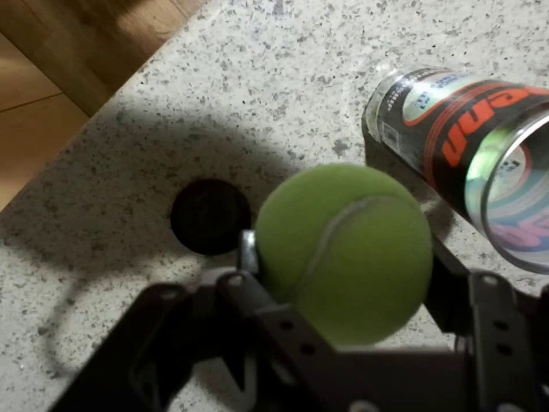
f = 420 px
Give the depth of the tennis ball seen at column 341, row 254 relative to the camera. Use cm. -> Seen from the camera, the tennis ball seen at column 341, row 254 lies at a depth of 13.7 centimetres.
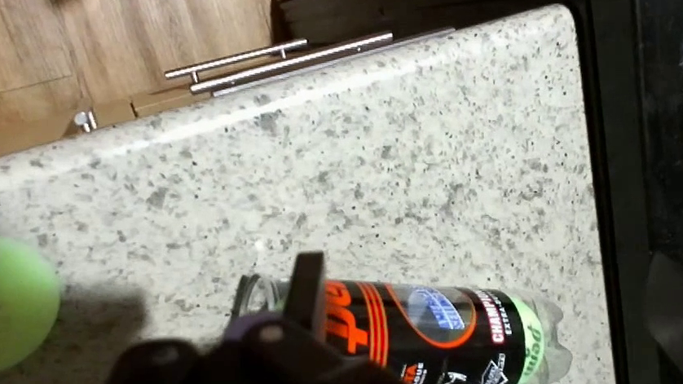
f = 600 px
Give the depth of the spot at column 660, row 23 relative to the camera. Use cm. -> Seen from the camera, the spot at column 660, row 23 lies at a depth of 40.5 centimetres.
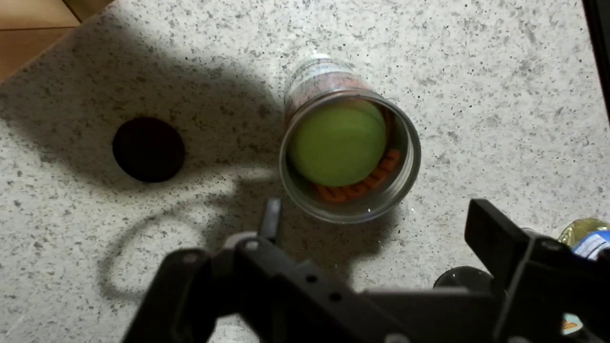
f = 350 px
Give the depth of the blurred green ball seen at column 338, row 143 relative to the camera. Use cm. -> Seen from the camera, the blurred green ball seen at column 338, row 143 lies at a depth of 20.0 centimetres.
